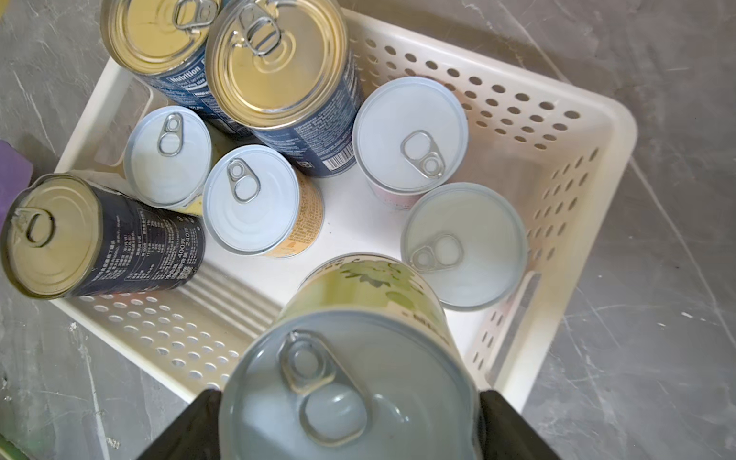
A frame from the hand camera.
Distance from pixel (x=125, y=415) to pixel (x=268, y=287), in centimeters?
Approximately 18.0 centimeters.
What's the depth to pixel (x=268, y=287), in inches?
Maybe 11.2 inches.
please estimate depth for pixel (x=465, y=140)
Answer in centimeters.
21.5 centimeters, roughly.
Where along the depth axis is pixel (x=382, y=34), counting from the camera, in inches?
Looks like 8.3 inches.
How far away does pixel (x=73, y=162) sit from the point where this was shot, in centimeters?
Somewhere near 22.7 centimeters.
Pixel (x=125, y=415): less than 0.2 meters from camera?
No
